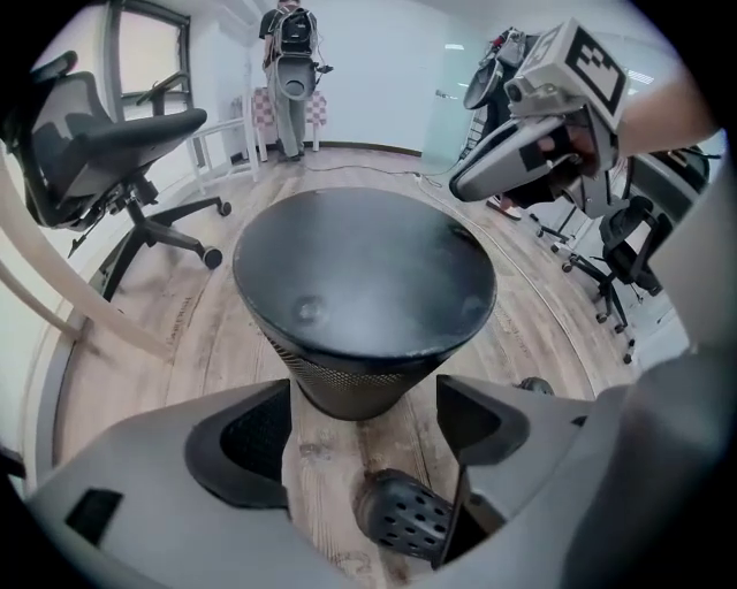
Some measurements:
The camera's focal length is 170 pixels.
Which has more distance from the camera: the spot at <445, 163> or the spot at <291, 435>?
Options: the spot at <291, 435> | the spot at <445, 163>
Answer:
the spot at <445, 163>
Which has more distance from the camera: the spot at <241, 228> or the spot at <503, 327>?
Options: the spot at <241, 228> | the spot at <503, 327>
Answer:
the spot at <241, 228>
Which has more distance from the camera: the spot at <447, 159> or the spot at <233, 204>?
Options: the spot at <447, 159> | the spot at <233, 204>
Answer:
the spot at <447, 159>
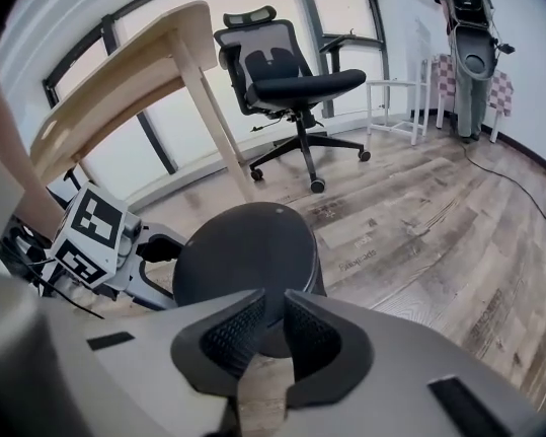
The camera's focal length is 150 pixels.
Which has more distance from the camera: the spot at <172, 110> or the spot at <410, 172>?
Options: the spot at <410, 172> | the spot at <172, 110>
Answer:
the spot at <172, 110>
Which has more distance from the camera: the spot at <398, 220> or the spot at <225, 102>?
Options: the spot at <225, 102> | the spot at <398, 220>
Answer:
the spot at <225, 102>
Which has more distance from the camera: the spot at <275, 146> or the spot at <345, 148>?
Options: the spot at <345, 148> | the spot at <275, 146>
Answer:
the spot at <275, 146>
